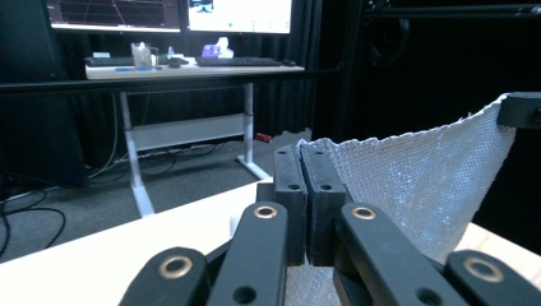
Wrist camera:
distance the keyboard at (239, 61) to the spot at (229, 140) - 1.0 m
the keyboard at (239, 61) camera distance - 1.4 m
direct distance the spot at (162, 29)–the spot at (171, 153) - 0.9 m
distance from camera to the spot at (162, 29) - 1.4 m
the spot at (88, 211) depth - 1.4 m
